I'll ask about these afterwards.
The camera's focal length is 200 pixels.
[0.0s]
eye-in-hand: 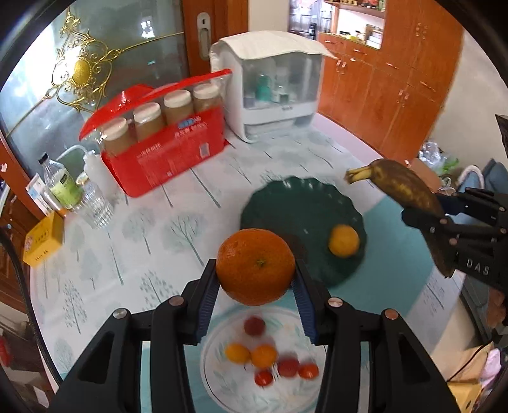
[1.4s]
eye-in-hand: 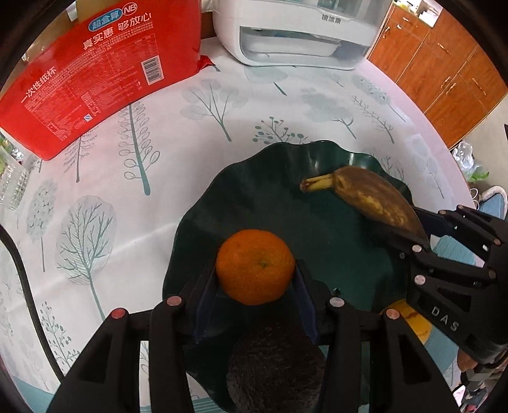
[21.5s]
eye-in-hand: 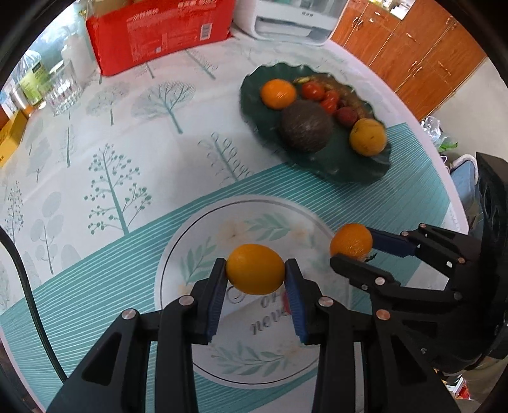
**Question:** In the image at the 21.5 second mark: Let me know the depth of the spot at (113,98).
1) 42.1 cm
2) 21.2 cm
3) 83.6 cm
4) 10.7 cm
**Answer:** 2

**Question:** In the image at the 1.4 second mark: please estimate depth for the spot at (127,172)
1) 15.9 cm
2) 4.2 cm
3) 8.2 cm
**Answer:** 1

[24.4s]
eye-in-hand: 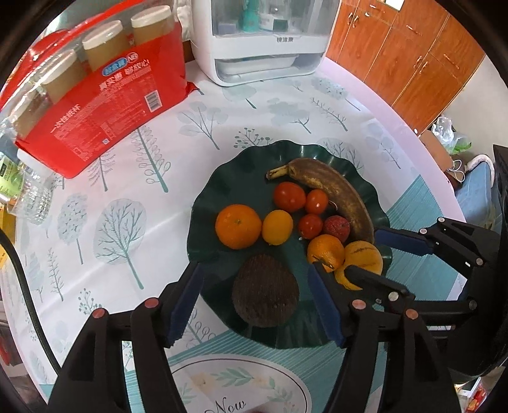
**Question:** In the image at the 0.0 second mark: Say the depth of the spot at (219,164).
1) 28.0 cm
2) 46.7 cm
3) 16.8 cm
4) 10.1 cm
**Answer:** 2

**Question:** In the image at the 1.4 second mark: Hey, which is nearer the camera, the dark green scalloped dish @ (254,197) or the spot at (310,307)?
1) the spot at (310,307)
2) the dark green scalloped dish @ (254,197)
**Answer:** 1

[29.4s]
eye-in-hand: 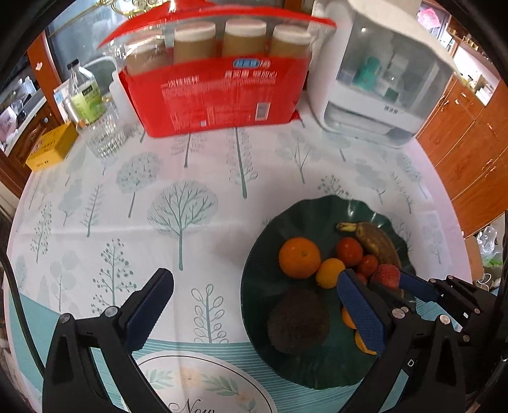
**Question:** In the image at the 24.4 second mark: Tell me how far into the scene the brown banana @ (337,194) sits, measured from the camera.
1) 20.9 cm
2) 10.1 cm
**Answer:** 1

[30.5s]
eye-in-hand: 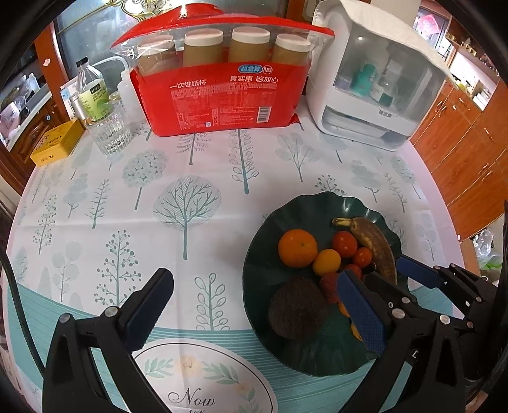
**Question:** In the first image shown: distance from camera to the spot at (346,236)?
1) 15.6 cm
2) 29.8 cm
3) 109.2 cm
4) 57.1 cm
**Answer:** 2

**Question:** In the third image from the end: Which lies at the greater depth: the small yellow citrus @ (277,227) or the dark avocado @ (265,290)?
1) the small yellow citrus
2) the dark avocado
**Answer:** 1

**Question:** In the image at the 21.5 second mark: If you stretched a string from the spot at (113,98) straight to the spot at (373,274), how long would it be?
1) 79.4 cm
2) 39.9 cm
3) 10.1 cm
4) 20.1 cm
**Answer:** 2

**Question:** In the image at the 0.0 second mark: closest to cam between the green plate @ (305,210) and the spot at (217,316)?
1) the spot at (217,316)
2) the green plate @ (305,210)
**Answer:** 1

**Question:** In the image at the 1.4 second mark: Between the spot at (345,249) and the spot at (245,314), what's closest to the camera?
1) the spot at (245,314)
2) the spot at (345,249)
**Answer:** 1

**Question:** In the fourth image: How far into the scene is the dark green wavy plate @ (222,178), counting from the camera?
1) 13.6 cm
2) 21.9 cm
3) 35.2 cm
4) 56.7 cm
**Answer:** 2

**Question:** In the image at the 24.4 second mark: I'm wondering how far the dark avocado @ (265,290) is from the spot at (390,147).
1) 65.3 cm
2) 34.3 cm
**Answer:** 2

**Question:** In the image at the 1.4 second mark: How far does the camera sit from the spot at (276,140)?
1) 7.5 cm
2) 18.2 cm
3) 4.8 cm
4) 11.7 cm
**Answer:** 2

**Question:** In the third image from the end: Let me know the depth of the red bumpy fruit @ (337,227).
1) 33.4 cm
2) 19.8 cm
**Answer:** 2

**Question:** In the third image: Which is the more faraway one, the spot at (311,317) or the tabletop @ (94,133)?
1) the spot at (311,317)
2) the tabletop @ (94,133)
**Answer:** 2

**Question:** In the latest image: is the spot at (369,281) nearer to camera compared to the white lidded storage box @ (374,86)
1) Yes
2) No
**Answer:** 1

